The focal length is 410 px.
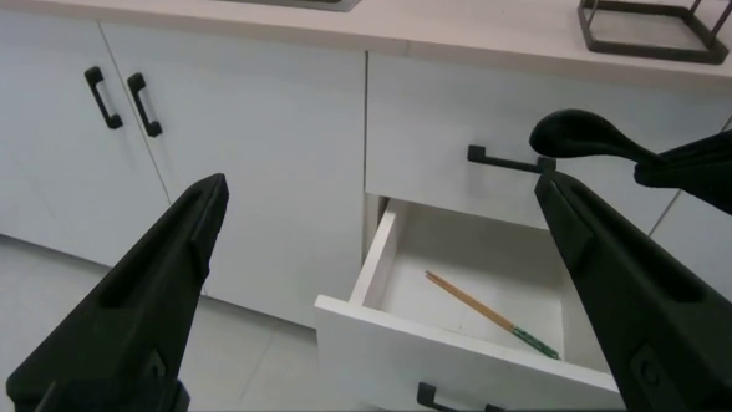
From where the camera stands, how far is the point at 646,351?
83 millimetres

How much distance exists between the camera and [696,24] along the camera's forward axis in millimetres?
451

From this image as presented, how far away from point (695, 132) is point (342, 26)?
0.387 meters

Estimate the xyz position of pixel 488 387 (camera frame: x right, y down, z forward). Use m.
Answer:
(0.137, 0.205, 0.461)

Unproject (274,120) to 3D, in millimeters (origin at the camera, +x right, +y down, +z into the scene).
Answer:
(-128, -118, 562)

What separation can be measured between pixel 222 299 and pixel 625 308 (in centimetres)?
91.9

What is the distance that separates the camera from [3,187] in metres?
0.883

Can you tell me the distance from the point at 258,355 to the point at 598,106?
0.813 m

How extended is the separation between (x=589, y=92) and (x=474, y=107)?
11.5cm

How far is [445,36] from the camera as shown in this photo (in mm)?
443

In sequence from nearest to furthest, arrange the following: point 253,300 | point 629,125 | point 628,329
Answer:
point 628,329 < point 629,125 < point 253,300

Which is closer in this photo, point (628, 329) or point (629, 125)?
point (628, 329)

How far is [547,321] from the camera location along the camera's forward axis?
0.645m

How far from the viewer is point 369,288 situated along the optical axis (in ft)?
1.750

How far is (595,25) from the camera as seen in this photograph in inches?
18.53

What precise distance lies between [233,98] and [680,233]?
0.595m

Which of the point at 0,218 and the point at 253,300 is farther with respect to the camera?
the point at 0,218

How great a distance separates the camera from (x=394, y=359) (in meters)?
0.481

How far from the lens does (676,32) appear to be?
1.474 ft

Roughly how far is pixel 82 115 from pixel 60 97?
0.137ft

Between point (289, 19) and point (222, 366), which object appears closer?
point (289, 19)

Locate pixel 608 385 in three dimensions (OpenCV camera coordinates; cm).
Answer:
(23.6, 17.5, 40.3)

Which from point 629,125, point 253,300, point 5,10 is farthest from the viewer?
point 253,300
